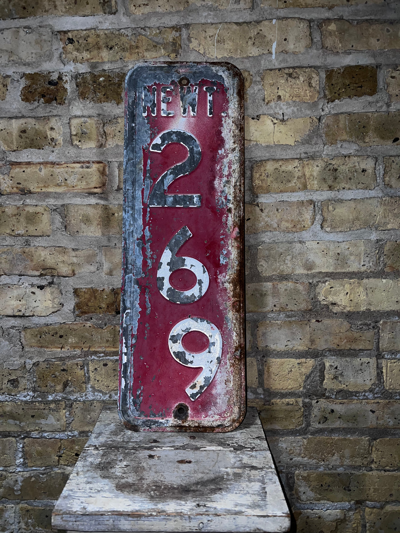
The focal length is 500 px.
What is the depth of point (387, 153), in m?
0.81
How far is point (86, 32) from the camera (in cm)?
80.7
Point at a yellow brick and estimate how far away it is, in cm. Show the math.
Position in the image: (313, 175)
Endpoints: (253, 178), (374, 171)
Apparent size = sqrt((374 - 253)^2 + (178 - 171)^2) = 121 px
Real size ≈ 20.0 cm
Distance = focal length * real size / apparent size = 500 * 20.0 / 121 = 82.6 cm
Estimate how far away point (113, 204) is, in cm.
83.2
